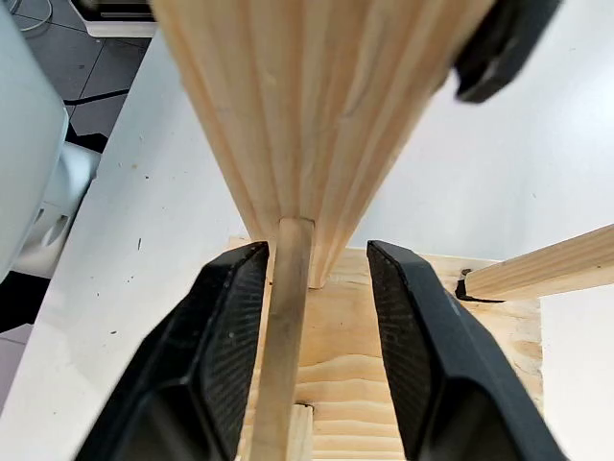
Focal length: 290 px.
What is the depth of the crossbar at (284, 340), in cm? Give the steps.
Real span ≈ 1.1 cm
Opposite edges: (265, 338), (300, 342)
Span in the image = sqrt((300 - 265)^2 + (342 - 338)^2) = 35 px
Distance from the camera = focal length * real span / span in the image = 290 * 1.1 / 35 = 9.1 cm
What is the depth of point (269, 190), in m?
0.088
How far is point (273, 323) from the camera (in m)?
0.092
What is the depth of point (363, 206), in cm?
9.6
